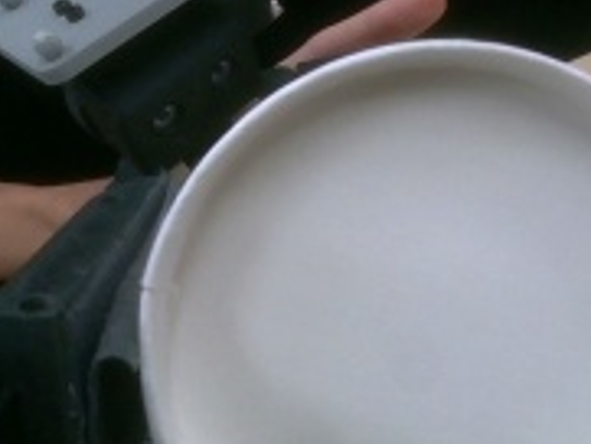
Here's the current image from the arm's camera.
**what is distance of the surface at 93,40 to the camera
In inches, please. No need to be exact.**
Looks like 6 in.

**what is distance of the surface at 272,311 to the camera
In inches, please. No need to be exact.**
Looks like 3 in.

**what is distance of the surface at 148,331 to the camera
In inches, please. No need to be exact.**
Looks like 3 in.

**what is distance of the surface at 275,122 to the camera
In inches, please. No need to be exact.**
Looks like 3 in.

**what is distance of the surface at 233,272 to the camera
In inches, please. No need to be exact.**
Looks like 3 in.

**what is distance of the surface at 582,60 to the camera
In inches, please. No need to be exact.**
Looks like 17 in.

